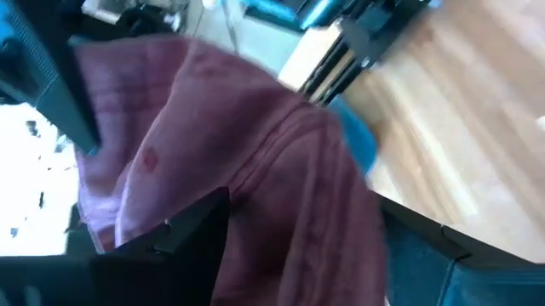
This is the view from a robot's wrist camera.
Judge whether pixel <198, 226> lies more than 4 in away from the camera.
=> No.
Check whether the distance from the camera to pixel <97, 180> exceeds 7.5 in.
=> No.
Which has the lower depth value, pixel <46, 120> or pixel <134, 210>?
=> Pixel <134, 210>.
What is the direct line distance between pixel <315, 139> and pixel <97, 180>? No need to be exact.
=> 5 in.
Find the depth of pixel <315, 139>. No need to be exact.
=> 4 in.
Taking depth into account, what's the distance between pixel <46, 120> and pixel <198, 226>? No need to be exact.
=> 5 in.
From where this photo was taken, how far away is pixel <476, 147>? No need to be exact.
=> 12 in.
